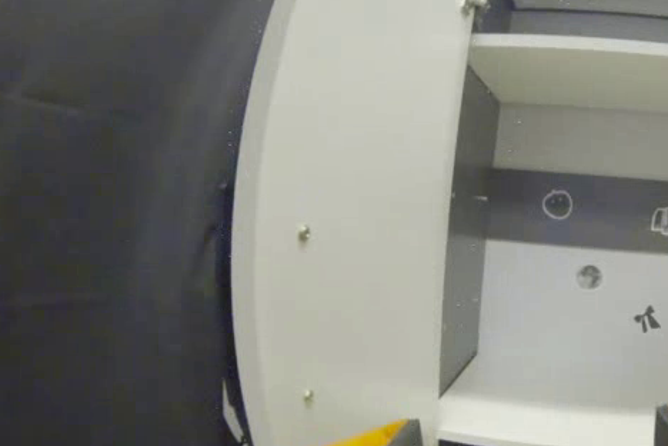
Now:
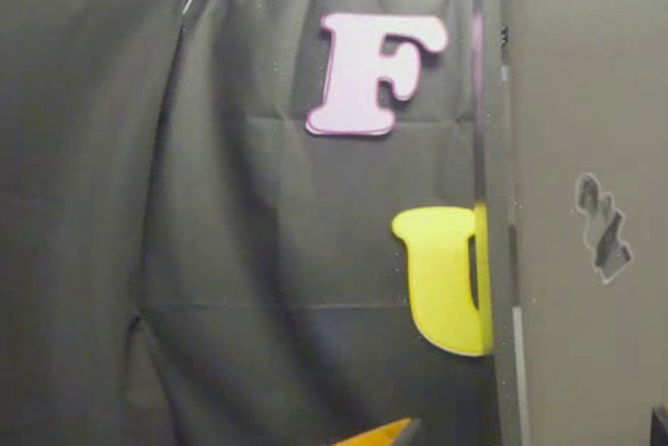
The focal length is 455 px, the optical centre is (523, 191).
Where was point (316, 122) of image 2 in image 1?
hidden
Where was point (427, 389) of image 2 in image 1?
hidden
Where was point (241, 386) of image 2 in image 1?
hidden
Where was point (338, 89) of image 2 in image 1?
hidden
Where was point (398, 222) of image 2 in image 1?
hidden
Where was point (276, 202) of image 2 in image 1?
hidden
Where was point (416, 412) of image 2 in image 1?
hidden
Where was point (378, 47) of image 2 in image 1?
hidden
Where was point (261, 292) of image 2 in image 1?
hidden
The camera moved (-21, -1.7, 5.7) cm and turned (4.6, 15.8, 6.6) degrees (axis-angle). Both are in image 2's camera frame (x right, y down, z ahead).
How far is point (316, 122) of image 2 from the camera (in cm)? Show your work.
In image 1: hidden, so can't triangulate
Estimated depth ≈ 88.1 cm
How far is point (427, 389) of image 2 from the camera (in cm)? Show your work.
In image 1: hidden, so can't triangulate
Estimated depth ≈ 77.5 cm
